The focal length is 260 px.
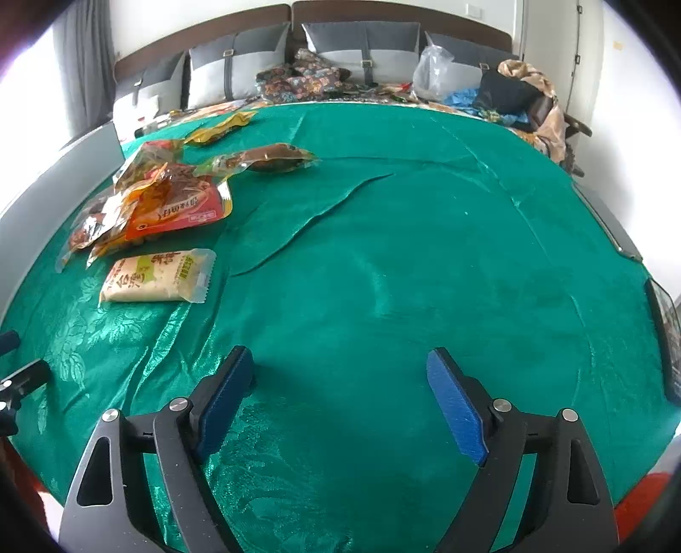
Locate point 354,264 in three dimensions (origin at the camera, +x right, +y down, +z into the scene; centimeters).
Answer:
(1.1, -1.0, 15.6)

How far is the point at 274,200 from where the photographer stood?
0.20m

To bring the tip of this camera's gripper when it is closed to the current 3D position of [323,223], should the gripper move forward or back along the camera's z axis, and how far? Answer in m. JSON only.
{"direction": "forward", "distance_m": 0.053}

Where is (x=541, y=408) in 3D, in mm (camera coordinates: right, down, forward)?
(105, 65, 92)

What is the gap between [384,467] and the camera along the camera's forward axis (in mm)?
85

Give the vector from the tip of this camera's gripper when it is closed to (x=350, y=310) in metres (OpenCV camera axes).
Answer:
(0.006, -0.021, 0.006)

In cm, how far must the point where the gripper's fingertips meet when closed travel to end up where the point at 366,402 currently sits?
3.2

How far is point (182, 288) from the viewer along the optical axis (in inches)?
5.26

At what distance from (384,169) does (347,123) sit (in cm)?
17.9

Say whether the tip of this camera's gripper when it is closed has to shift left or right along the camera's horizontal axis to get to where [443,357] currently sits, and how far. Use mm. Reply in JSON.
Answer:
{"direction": "right", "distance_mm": 43}

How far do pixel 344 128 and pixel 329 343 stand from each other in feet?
1.09

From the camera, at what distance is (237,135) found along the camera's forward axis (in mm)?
341

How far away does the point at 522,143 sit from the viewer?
15.22 inches

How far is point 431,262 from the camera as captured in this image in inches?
6.19

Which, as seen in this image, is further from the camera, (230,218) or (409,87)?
(409,87)

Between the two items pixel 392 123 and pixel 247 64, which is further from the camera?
pixel 247 64

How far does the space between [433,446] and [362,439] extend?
31 millimetres

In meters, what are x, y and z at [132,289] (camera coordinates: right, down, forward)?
(-0.131, 0.006, 0.131)

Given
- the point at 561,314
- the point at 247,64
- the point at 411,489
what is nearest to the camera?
the point at 411,489

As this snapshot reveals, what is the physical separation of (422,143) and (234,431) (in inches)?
14.18

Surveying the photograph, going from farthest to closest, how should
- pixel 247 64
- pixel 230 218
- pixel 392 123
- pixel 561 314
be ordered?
1. pixel 247 64
2. pixel 392 123
3. pixel 230 218
4. pixel 561 314

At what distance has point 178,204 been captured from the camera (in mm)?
165

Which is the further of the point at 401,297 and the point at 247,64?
the point at 247,64

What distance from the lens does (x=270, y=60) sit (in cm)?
88.6

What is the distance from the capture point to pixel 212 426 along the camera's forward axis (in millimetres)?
66

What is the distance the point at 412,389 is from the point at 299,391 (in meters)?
0.05

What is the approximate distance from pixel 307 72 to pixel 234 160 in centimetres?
107.3
